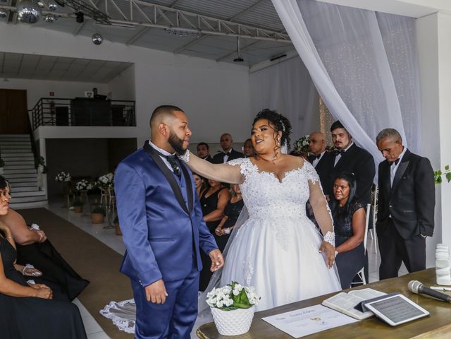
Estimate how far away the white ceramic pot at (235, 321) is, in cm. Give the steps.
Edges: (211, 312), (254, 311)
Real size ≈ 18.0 cm
Size in pixels = √((254 − 211)² + (312 − 311)²) = 43 px
Focal length ≈ 430 px
Depth = focal length × real size / size in pixels = 430 × 18.0 / 43 = 180.0 cm
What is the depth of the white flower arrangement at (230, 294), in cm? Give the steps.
Edges: (206, 301), (258, 295)
Real size ≈ 22.7 cm
Size in pixels = √((258 − 206)² + (301 − 295)²) = 52 px
Depth = focal length × real size / size in pixels = 430 × 22.7 / 52 = 187.7 cm
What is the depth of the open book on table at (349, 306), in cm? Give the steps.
Edges: (321, 304), (386, 294)
Real size ≈ 31.6 cm
Size in pixels = √((386 − 321)² + (304 − 294)²) = 66 px
Depth = focal length × real size / size in pixels = 430 × 31.6 / 66 = 205.9 cm
